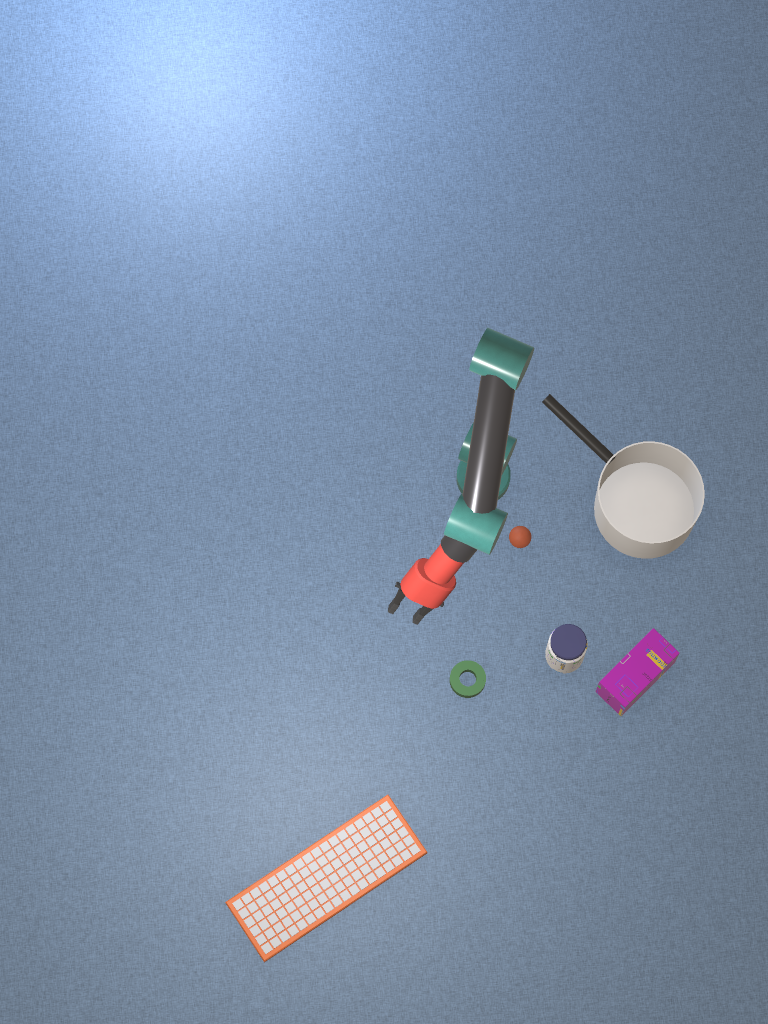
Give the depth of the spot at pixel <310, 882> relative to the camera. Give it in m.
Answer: 4.81
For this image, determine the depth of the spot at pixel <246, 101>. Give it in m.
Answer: 5.28
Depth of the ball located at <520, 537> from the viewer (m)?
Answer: 4.97
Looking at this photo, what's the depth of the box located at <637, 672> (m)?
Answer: 4.86
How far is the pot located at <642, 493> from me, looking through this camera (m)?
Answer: 5.04
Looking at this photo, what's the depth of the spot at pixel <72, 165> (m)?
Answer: 5.23
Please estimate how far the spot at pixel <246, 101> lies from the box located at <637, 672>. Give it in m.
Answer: 1.41
